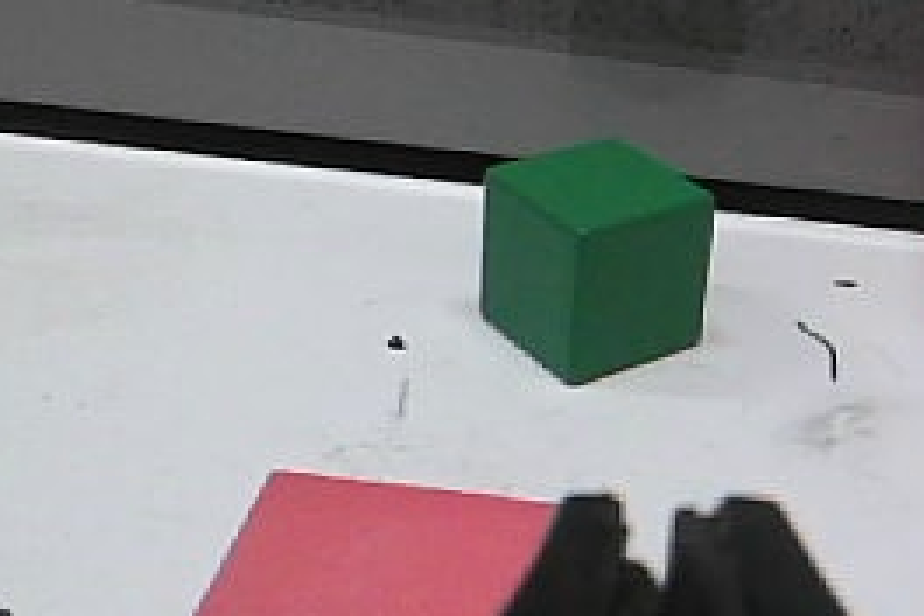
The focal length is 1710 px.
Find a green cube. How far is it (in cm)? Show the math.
Position in the image: (596, 229)
Edges: (598, 141), (598, 376)
Size in the image = 376 - 141 = 235 px
Actual size ≈ 6.9 cm
Depth = focal length · actual size / size in the image = 1710 · 6.9 / 235 = 50.2 cm
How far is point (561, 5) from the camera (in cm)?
56.3
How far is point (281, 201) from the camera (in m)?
0.565
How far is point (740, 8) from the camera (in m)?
0.558
